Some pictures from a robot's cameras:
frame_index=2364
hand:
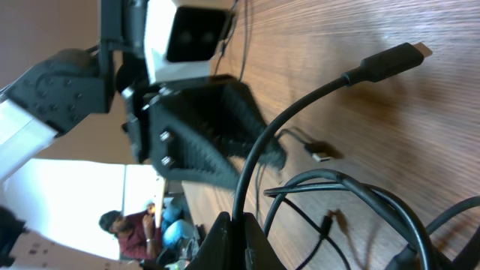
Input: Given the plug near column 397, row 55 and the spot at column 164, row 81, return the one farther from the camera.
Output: The spot at column 164, row 81 sits farther back.
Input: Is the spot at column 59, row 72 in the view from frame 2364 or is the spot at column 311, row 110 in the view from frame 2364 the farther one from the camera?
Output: the spot at column 311, row 110 in the view from frame 2364
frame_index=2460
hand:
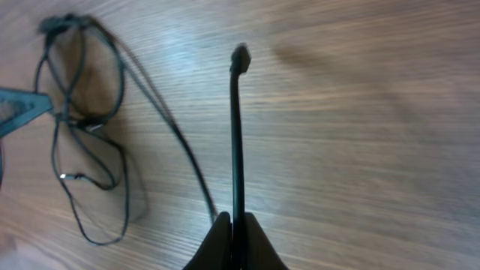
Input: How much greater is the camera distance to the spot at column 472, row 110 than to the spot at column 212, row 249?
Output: Around 6.1 centimeters, I think.
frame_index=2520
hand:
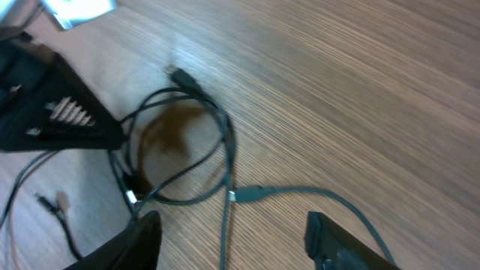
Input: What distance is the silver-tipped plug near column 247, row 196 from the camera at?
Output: It's roughly 21.0 centimeters from the lens.
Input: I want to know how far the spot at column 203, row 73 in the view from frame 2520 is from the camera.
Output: That's 24.9 centimeters.
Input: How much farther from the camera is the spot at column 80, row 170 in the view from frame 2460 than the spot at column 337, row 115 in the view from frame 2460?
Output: Roughly 16.0 centimeters.
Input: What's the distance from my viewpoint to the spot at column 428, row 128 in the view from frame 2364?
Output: 15.7 centimeters from the camera.
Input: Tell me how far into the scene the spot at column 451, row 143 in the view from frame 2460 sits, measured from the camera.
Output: 13.2 centimeters or so.
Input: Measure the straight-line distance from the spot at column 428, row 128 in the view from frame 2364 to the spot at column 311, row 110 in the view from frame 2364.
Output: It's about 11.8 centimeters.
